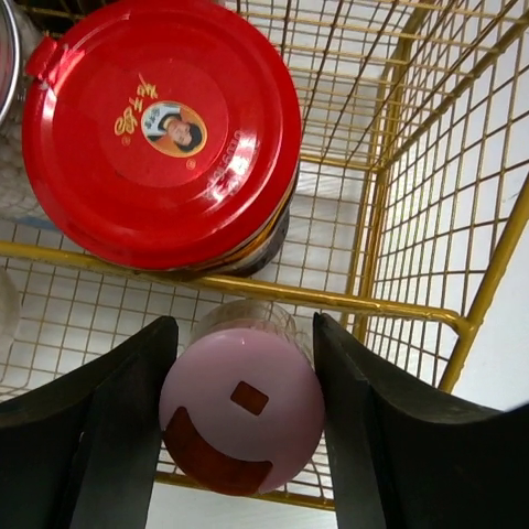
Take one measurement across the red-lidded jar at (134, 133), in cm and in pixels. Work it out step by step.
Actual span: about 6.7 cm
Edge pixels: (23, 129), (299, 140)
Span in the image = sqrt((299 - 23)^2 + (140 - 129)^2) = 276 px
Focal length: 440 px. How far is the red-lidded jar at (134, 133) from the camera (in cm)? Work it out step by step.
Distance = focal length * actual span / span in the image = 440 * 6.7 / 276 = 10.7 cm
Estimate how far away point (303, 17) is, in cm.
28.2
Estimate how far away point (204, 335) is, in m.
0.116
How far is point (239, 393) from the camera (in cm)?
10.8
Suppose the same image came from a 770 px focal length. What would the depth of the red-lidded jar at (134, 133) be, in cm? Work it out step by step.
Distance = focal length * actual span / span in the image = 770 * 6.7 / 276 = 18.7 cm
